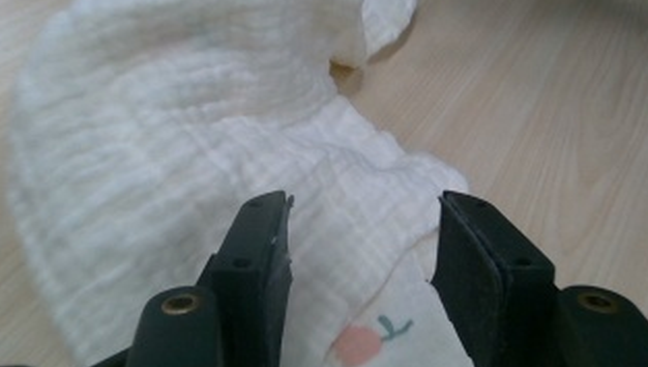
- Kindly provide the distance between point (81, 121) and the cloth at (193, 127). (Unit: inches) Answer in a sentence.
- The estimated distance from the cloth at (193, 127) to point (81, 121) is 1.4 inches.
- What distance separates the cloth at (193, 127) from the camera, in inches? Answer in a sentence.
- The distance between the lens and the cloth at (193, 127) is 6.2 inches.
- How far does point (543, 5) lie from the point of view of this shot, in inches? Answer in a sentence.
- The camera is separated from point (543, 5) by 11.6 inches.
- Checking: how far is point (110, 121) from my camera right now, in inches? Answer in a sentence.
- Along the camera's viewing axis, point (110, 121) is 5.8 inches out.
